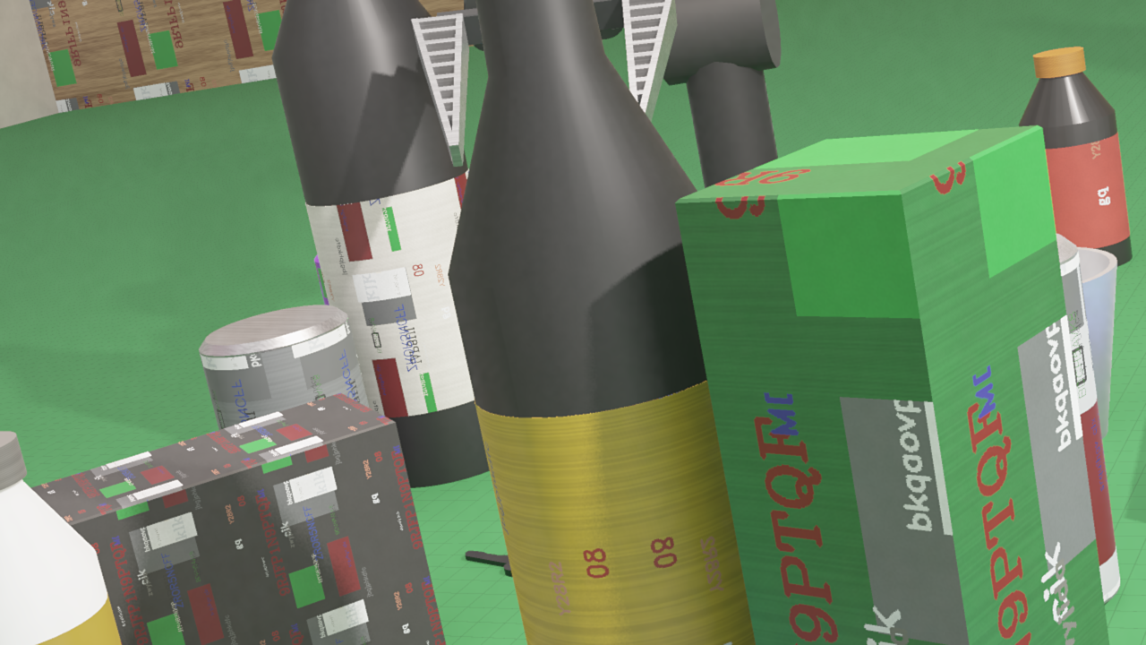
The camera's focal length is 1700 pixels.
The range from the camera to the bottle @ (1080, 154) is 103.7 cm.
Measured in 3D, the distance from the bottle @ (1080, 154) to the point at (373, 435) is 56.0 cm.
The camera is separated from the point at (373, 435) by 65.8 cm.
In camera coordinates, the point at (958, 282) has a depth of 38.3 cm.
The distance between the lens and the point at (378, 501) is 66.2 cm.
